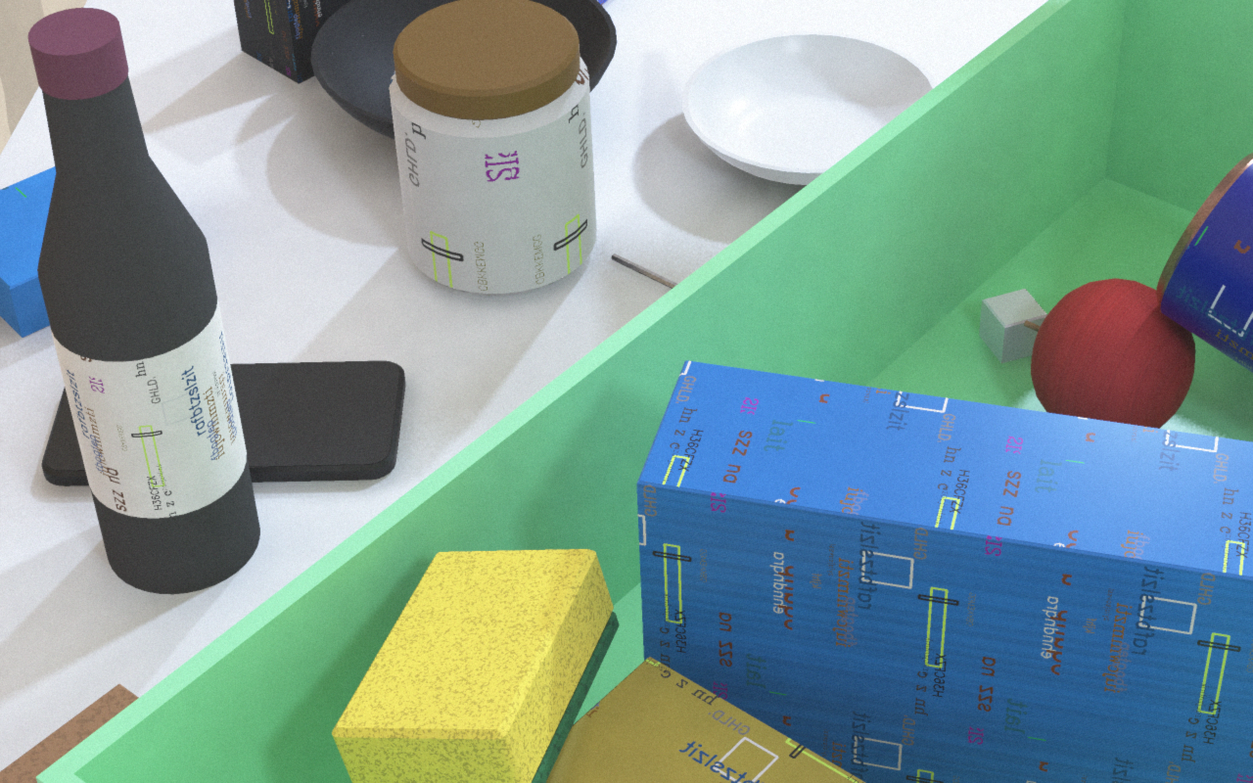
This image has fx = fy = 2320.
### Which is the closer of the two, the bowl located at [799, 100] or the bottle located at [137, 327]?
bottle

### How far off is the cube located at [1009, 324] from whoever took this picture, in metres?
0.959

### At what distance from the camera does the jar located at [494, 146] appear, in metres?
0.966

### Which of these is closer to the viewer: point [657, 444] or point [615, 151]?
point [657, 444]

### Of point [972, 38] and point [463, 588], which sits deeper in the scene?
point [972, 38]

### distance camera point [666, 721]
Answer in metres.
0.700

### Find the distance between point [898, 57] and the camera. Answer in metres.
1.117

